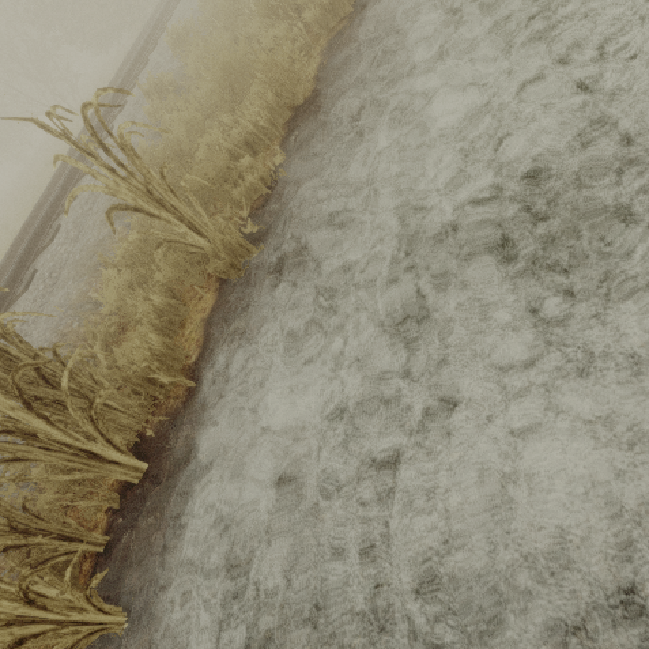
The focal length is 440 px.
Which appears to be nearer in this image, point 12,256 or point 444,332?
point 444,332

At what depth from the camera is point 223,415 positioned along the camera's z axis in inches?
120

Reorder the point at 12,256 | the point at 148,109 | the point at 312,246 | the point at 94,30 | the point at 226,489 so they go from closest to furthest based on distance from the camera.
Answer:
the point at 226,489
the point at 312,246
the point at 148,109
the point at 12,256
the point at 94,30

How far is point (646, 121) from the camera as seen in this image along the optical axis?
223 cm

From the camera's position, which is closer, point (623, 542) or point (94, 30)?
point (623, 542)

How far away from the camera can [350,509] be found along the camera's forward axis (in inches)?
82.1

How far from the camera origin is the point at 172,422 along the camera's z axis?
3299mm

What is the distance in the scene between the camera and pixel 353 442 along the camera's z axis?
89.7 inches

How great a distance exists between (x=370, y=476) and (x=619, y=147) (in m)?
2.04

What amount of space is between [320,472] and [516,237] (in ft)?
5.33

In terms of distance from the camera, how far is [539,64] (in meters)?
2.94

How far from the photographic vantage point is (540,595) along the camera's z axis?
1492mm

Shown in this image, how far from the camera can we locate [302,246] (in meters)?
3.48

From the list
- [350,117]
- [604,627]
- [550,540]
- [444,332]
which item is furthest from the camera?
[350,117]

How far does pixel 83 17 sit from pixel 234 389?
24628 millimetres

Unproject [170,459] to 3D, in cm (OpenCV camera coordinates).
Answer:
(-111, 98, 307)

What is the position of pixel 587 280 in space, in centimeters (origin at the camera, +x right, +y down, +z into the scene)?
(118, -19, 200)

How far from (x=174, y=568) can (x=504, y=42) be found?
13.8 ft

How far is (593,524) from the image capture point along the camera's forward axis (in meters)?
1.52

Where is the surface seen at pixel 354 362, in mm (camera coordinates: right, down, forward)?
(174, 231, 2563)

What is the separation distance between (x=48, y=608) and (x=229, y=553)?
3.10 feet

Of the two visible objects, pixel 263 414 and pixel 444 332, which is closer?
pixel 444 332

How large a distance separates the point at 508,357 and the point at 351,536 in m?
1.11
